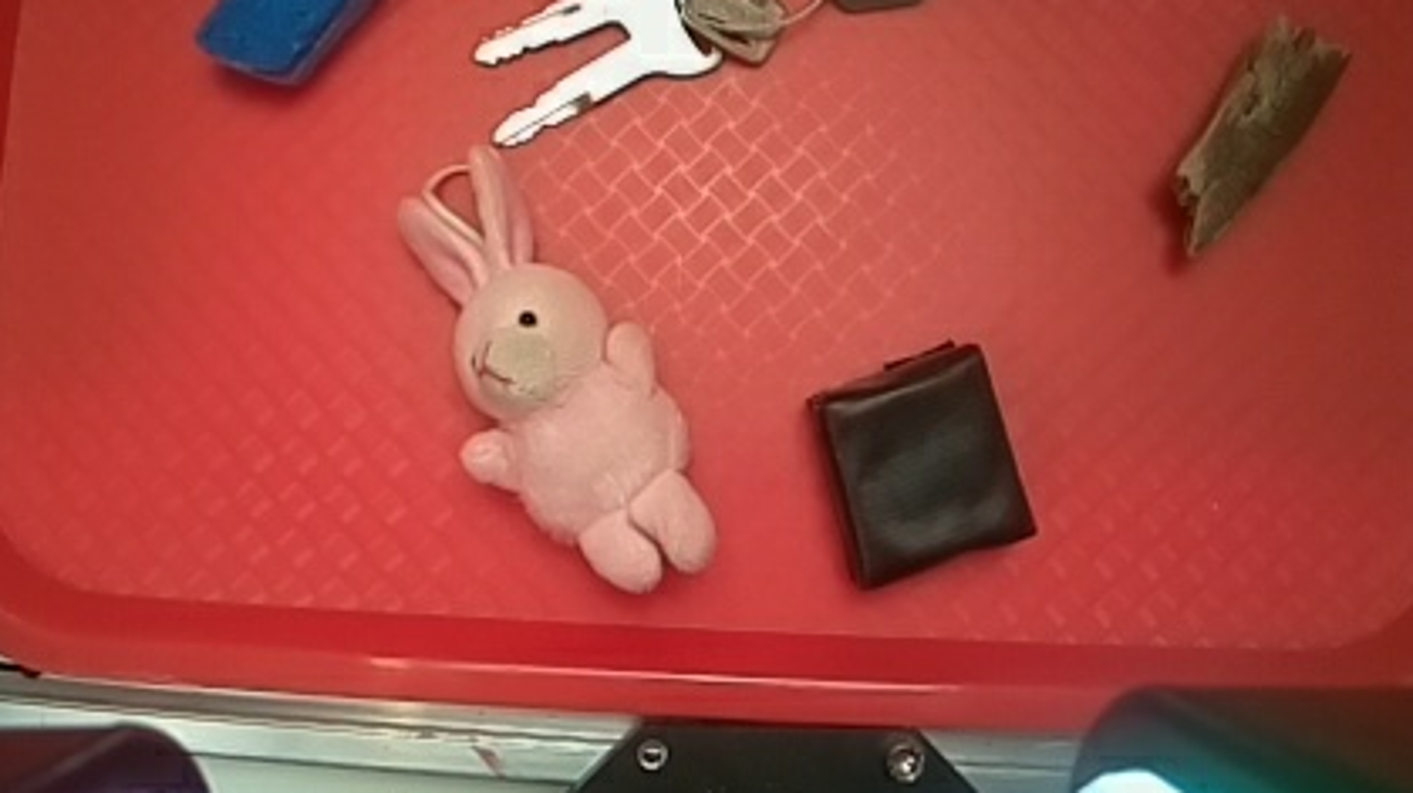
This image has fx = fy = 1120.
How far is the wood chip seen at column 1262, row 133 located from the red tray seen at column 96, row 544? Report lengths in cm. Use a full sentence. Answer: The wood chip seen at column 1262, row 133 and the red tray seen at column 96, row 544 sit about 32 cm from each other.
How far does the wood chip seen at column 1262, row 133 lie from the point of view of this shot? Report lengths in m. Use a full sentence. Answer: The distance between the lens and the wood chip seen at column 1262, row 133 is 0.28 m.
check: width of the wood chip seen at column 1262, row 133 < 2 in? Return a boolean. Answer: true
